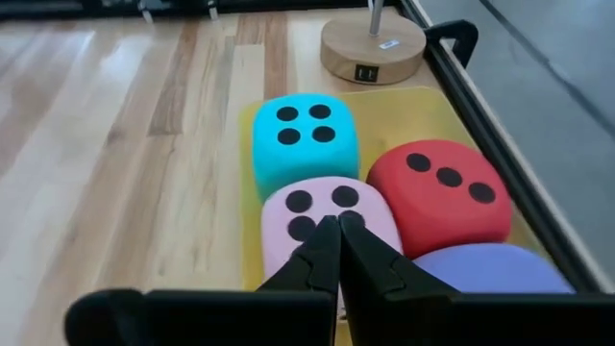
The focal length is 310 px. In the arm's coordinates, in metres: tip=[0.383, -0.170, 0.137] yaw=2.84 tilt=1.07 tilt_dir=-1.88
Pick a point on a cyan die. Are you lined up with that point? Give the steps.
Cyan die: at (304, 135)
Going straight down, the gripper lands at: (321, 335)
Gap right in the image: about -0.013 m
Gap up in the image: about 0.115 m
Image right, in the arm's axes = (cos(yaw), sin(yaw)) = (cos(2.84), sin(2.84)) = (-0.955, 0.297)
Image up, in the arm's axes = (-sin(yaw), cos(yaw)) = (-0.297, -0.955)
Move = gap right * image right + gap up * image up = -0.013 * (-0.955, 0.297) + 0.115 * (-0.297, -0.955) = (-0.022, -0.114) m
Target = tip + move = (0.383, -0.170) + (-0.022, -0.114) = (0.361, -0.284) m
Length of the move = sqrt((-0.022)^2 + (-0.114)^2) = 0.116 m
Lined up (within 0.02 m)? 0.116 >= 0.02, so no
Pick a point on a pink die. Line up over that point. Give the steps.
Pink die: at (317, 197)
Going straight down, the gripper lands at: (321, 335)
Gap right in the image: about -0.004 m
Gap up in the image: about 0.060 m
Image right, in the arm's axes = (cos(yaw), sin(yaw)) = (cos(2.84), sin(2.84)) = (-0.955, 0.297)
Image up, in the arm's axes = (-sin(yaw), cos(yaw)) = (-0.297, -0.955)
Move = gap right * image right + gap up * image up = -0.004 * (-0.955, 0.297) + 0.060 * (-0.297, -0.955) = (-0.014, -0.058) m
Target = tip + move = (0.383, -0.170) + (-0.014, -0.058) = (0.369, -0.228) m
Length of the move = sqrt((-0.014)^2 + (-0.058)^2) = 0.060 m
Lined up before the move (within 0.02 m)? 0.060 >= 0.02, so no
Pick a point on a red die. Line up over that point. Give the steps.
Red die: at (434, 178)
Going straight down, the gripper lands at: (321, 335)
Gap right in the image: about 0.074 m
Gap up in the image: about 0.075 m
Image right, in the arm's axes = (cos(yaw), sin(yaw)) = (cos(2.84), sin(2.84)) = (-0.955, 0.297)
Image up, in the arm's axes = (-sin(yaw), cos(yaw)) = (-0.297, -0.955)
Move = gap right * image right + gap up * image up = 0.074 * (-0.955, 0.297) + 0.075 * (-0.297, -0.955) = (-0.093, -0.050) m
Target = tip + move = (0.383, -0.170) + (-0.093, -0.050) = (0.290, -0.220) m
Length of the move = sqrt((-0.093)^2 + (-0.050)^2) = 0.106 m
Lined up before the move (within 0.02 m)? 0.106 >= 0.02, so no
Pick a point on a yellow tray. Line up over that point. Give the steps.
Yellow tray: at (402, 115)
Going straight down, the gripper lands at: (321, 335)
Gap right in the image: about 0.100 m
Gap up in the image: about 0.229 m
Image right, in the arm's axes = (cos(yaw), sin(yaw)) = (cos(2.84), sin(2.84)) = (-0.955, 0.297)
Image up, in the arm's axes = (-sin(yaw), cos(yaw)) = (-0.297, -0.955)
Move = gap right * image right + gap up * image up = 0.100 * (-0.955, 0.297) + 0.229 * (-0.297, -0.955) = (-0.164, -0.189) m
Target = tip + move = (0.383, -0.170) + (-0.164, -0.189) = (0.219, -0.359) m
Length of the move = sqrt((-0.164)^2 + (-0.189)^2) = 0.250 m
Lined up before the move (within 0.02 m)? 0.250 >= 0.02, so no
